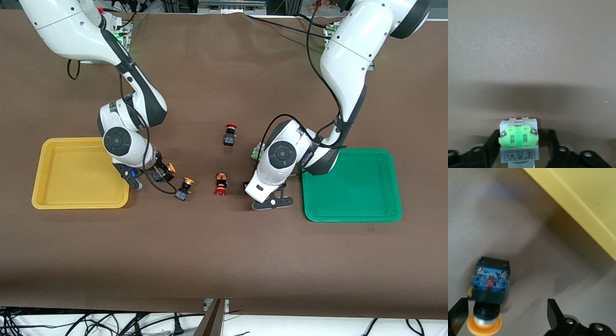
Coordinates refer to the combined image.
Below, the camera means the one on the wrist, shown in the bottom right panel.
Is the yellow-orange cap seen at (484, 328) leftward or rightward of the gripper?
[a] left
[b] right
[a]
